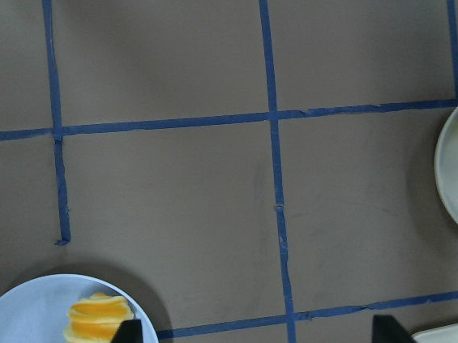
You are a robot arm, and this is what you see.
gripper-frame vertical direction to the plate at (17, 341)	Down.
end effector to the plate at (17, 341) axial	24 centimetres.
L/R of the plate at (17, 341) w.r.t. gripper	Left.
